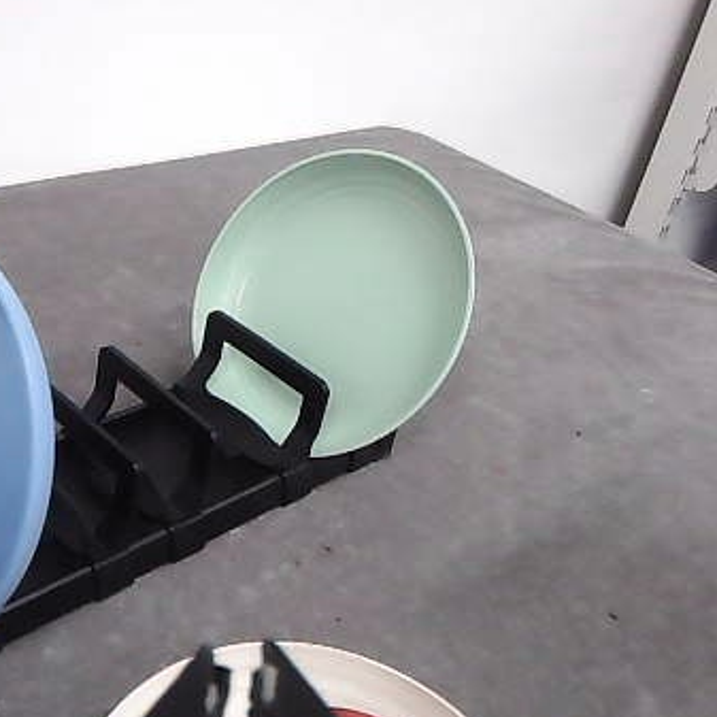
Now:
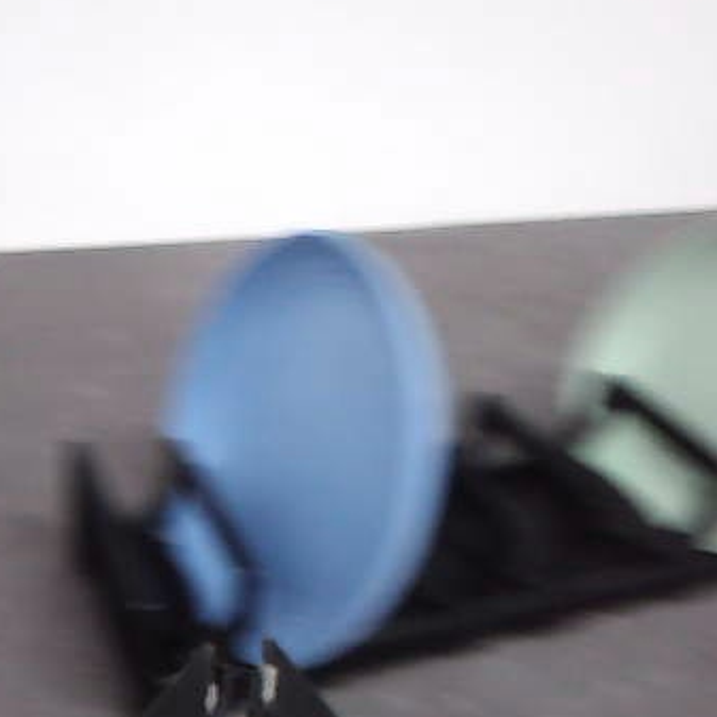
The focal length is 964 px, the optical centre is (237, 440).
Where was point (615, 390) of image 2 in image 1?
[215, 327]
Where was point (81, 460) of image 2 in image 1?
out of view
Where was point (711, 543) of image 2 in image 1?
[308, 450]
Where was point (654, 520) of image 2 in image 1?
[262, 436]
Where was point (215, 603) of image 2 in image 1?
out of view
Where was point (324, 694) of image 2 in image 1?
out of view
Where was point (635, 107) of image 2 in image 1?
[214, 49]
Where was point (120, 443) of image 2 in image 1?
out of view
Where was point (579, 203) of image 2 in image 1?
[182, 143]
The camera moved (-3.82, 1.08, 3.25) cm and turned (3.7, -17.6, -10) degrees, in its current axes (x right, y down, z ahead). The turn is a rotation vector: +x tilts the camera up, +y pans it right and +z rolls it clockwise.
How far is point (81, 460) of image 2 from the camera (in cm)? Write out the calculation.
Same point in image 1: out of view, so can't triangulate
Estimated depth: about 46.2 cm
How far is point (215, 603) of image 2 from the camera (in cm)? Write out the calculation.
Same point in image 1: out of view, so can't triangulate
Estimated depth: about 46.2 cm
